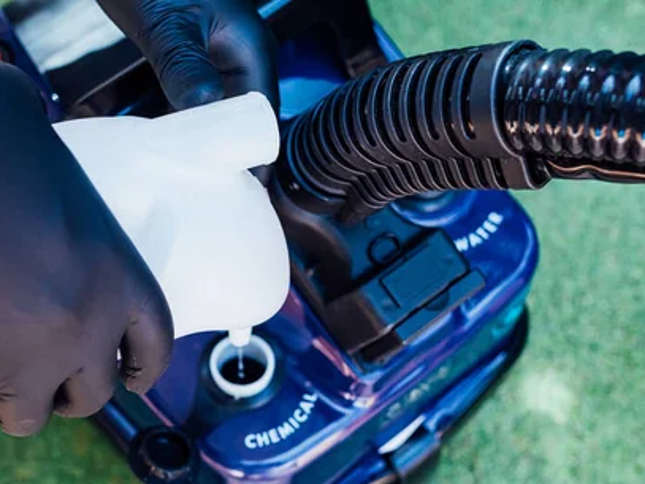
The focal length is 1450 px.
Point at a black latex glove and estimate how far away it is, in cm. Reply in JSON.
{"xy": [8, 273], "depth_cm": 62.6}
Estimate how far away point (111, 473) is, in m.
1.018
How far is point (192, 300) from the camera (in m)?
0.703
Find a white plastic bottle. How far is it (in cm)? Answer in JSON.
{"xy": [152, 208], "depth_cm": 67.9}
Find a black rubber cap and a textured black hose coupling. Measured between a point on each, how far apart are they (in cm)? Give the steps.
Black rubber cap: pixel (164, 459), depth ≈ 82.5 cm
Textured black hose coupling: pixel (408, 134), depth ≈ 64.5 cm
Gap in the image plane ≈ 19.7 cm
Depth gap = 82.5 − 64.5 = 18.0 cm
Straight-line distance = √(gap in the image plane² + depth gap²) = √(19.7² + 18.0²) = 26.7 cm
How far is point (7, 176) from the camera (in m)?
0.623
